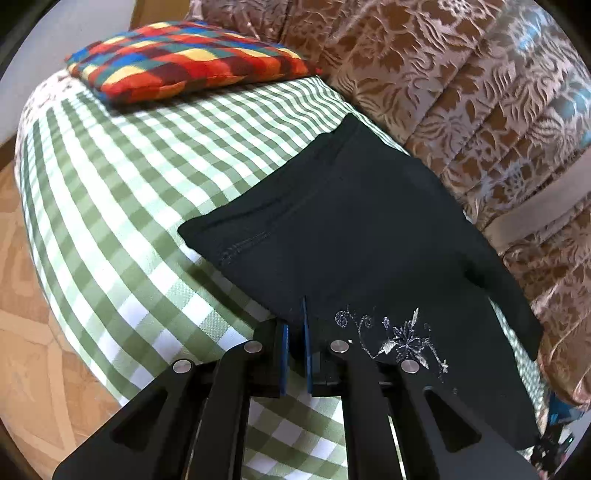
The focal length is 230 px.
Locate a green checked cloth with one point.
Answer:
[129, 203]

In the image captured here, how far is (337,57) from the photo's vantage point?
14.67 inches

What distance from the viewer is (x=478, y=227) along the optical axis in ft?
1.530

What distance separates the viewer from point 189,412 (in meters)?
0.052

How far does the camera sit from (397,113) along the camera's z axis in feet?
1.311

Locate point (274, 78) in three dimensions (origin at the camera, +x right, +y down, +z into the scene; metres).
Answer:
(-0.037, -0.292, 0.316)

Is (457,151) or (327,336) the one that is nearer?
(327,336)

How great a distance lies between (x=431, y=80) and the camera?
0.959 feet

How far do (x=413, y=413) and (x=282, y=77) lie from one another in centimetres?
45.7

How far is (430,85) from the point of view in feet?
0.993

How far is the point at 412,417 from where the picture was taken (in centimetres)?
4.4

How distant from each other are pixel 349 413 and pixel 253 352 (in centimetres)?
4.0

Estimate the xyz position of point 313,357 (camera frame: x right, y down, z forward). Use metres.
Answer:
(0.006, 0.040, 0.076)

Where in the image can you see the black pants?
[351,222]

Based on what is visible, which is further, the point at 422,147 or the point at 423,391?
the point at 422,147

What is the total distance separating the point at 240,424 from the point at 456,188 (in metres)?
0.590

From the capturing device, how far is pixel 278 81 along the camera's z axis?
13.34 inches

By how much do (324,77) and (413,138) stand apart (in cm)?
25.6

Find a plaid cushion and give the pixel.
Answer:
(185,59)

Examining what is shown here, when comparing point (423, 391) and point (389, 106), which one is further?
point (389, 106)
